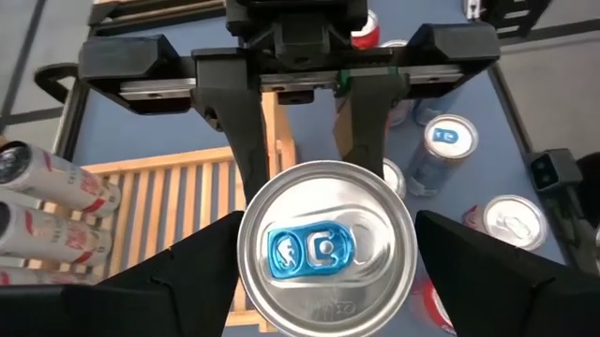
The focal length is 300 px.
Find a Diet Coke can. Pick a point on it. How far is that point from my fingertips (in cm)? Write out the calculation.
Where the fingertips would meet: pixel (330, 224), depth ≈ 11.0 cm
Diet Coke can: pixel (40, 235), depth ≈ 34.3 cm
Ahead = object depth − fingertip depth = 34.3 − 11.0 = 23.3 cm
Right of the fingertips ≈ -31.0 cm
Down from the fingertips ≈ 5.4 cm
Distance = √(ahead² + right² + down²) = √(23.3² + (-31.0)² + 5.4²) = 39.2 cm
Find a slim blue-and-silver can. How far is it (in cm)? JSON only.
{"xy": [451, 137], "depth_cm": 31.7}
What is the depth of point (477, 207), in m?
0.310
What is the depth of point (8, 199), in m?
0.361
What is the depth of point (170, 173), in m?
0.492
